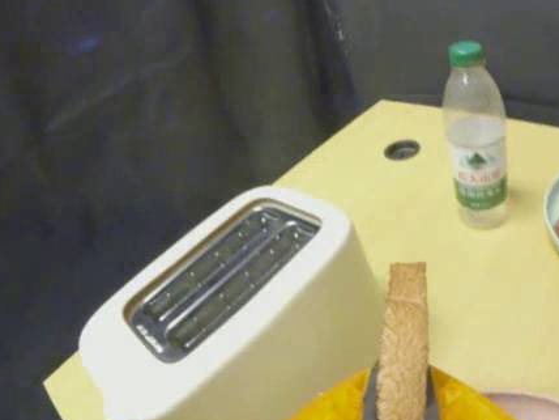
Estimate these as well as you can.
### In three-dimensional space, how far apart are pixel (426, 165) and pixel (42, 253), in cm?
roughly 65.7 cm

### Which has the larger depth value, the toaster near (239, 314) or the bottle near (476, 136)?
the bottle

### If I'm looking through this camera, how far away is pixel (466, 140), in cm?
It's 37.0 cm away.

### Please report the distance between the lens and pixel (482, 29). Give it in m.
Somewhere near 0.584 m.

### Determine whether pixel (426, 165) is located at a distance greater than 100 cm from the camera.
No

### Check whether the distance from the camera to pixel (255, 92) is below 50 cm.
No

